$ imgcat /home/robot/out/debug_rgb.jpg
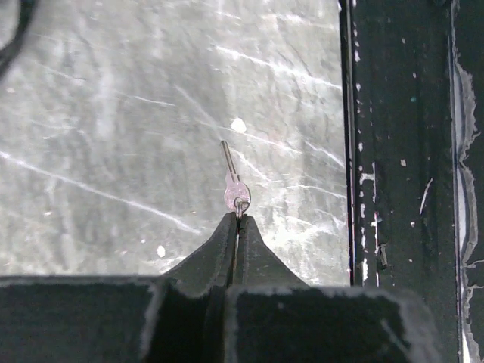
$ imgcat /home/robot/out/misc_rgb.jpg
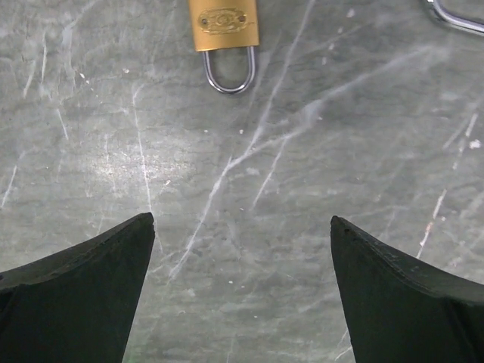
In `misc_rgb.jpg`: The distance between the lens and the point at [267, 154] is 0.22 m.
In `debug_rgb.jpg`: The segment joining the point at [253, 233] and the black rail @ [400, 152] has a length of 0.15 m.
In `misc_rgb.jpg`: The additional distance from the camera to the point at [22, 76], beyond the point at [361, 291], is 0.10 m.
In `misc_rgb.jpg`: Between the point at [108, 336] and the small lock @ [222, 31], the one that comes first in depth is the point at [108, 336].
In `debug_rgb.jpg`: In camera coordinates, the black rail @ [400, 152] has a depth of 0.21 m.
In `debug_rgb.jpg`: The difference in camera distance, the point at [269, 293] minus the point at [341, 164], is -0.19 m.
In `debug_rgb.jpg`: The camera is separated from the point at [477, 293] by 0.20 m.
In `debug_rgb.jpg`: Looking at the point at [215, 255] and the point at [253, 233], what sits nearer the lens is the point at [215, 255].
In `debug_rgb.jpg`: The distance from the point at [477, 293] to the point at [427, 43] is 0.17 m.
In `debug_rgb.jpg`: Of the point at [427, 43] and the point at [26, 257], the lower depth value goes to the point at [427, 43].
